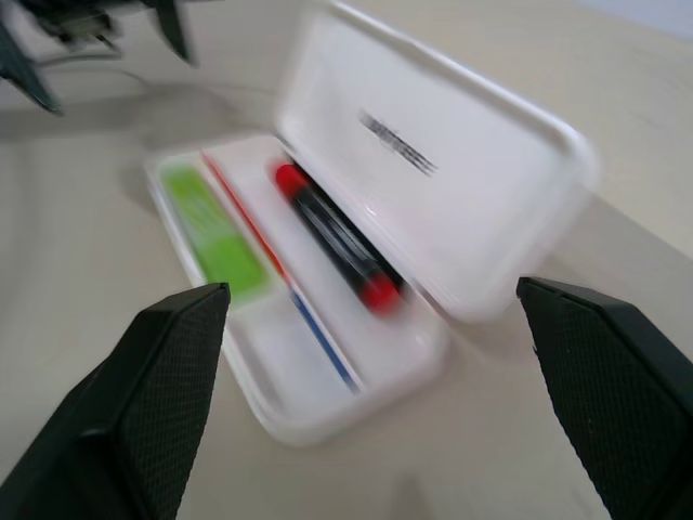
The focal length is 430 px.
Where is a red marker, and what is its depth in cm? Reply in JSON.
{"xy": [374, 287], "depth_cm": 20.5}
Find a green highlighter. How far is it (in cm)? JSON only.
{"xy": [224, 255], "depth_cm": 22.2}
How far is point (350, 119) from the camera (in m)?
0.235
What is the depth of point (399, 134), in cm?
21.2
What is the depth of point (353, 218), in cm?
23.3
